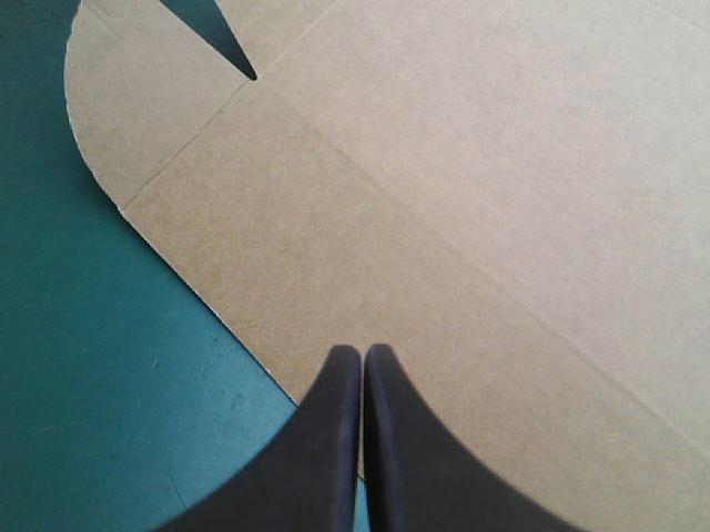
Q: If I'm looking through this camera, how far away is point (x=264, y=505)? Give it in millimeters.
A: Depth: 64 millimeters.
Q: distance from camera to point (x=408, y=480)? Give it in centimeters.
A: Depth: 7.0 centimeters.
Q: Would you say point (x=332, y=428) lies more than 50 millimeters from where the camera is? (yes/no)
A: Yes.
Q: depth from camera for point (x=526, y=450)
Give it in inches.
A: 9.5 inches, roughly.
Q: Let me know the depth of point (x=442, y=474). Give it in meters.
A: The depth is 0.072 meters.
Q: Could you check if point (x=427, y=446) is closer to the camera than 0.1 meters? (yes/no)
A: Yes.
